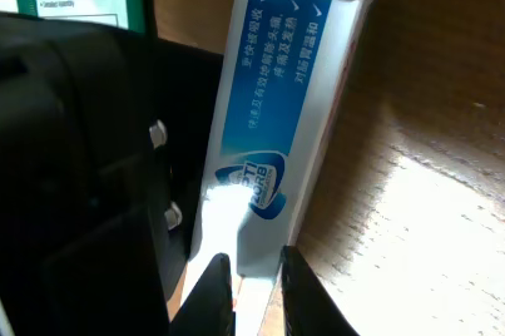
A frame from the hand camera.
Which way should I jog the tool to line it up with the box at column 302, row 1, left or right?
Right.
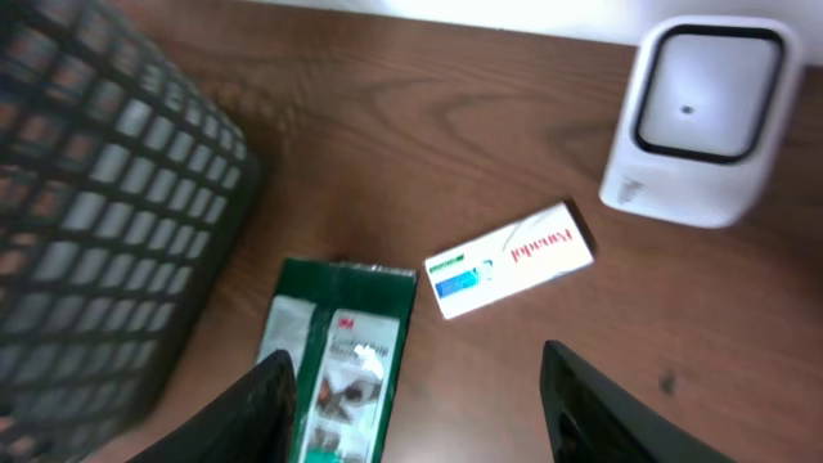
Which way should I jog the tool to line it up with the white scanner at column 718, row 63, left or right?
Right.
